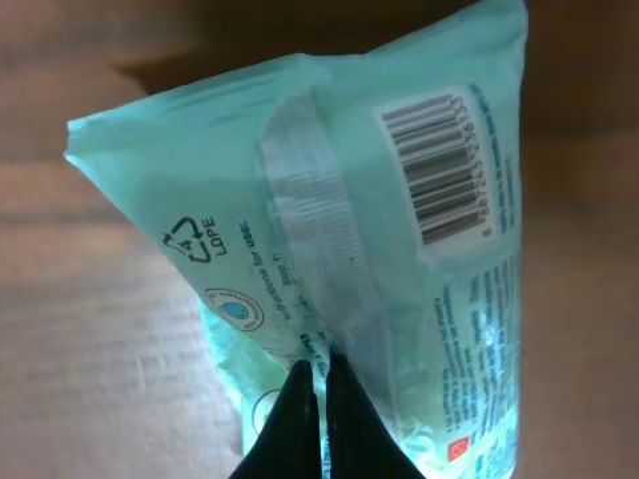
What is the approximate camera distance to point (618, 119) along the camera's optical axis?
0.321 feet

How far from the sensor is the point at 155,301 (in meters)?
0.110

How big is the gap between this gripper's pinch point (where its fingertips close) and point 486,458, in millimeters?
49

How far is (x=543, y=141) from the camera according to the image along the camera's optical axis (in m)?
0.099

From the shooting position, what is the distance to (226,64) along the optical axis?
92 millimetres

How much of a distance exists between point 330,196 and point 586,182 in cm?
6.5

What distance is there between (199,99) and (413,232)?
0.158ft

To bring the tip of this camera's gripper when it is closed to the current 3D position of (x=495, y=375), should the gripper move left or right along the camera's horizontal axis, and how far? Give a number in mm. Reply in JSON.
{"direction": "right", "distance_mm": 41}

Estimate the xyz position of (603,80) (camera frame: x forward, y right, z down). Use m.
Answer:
(0.095, 0.062, -0.035)

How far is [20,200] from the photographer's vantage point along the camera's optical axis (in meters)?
0.100

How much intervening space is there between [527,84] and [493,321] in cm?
5.2

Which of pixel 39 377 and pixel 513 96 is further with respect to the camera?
pixel 39 377

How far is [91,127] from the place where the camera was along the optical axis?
84 millimetres

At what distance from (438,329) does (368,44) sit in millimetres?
61

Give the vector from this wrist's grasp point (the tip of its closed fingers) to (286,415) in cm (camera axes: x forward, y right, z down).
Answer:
(-2.6, -0.3, -0.6)

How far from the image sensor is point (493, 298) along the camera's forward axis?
9.0 cm

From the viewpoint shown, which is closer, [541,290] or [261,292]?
[261,292]

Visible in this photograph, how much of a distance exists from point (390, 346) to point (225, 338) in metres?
0.044

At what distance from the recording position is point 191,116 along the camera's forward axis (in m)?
0.082

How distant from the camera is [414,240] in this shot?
82mm

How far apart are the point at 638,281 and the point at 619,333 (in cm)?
1.5

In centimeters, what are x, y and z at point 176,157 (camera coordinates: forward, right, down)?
(8.0, -2.7, -1.5)

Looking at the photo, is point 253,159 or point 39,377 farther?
point 39,377

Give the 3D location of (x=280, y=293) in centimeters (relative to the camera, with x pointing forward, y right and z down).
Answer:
(8.6, -0.8, 1.1)

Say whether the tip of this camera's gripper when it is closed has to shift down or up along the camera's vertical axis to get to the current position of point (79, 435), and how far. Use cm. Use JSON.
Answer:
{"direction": "down", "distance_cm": 2.3}
